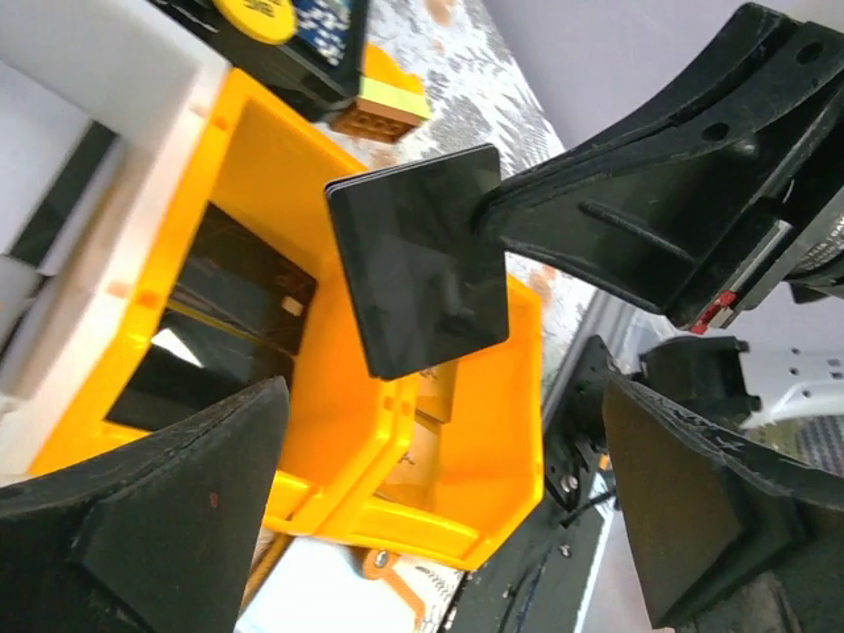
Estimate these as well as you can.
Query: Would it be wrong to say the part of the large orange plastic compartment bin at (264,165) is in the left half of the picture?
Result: no
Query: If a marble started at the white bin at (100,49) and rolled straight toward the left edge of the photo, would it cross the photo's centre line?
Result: no
